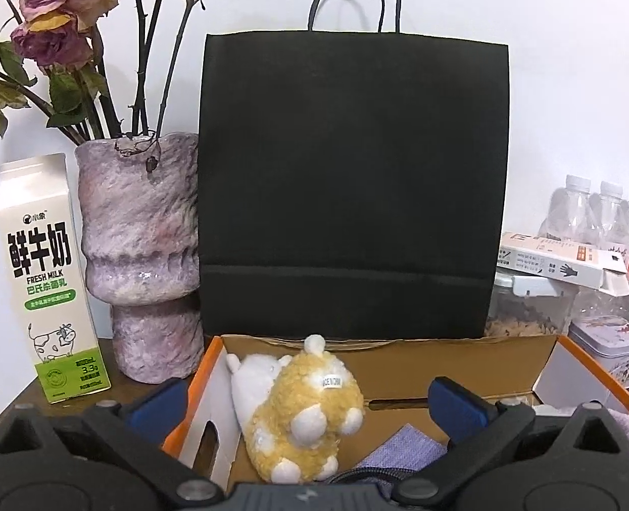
Tell me how far into the scene the spot at pixel (583, 440) sits, measured from the camera.
A) 49.0 centimetres
B) 13.6 centimetres
C) 7.2 centimetres
D) 25.8 centimetres
Answer:
C
Guess how far the milk carton at (48, 279) is from the lens.
A) 27.1 centimetres
B) 124.6 centimetres
C) 12.7 centimetres
D) 58.1 centimetres
Answer:
A
how far away is the bluish cloth at (404, 448) from the camera in this shot
A) 25.8 centimetres
B) 262.6 centimetres
C) 121.1 centimetres
D) 55.8 centimetres
Answer:
A
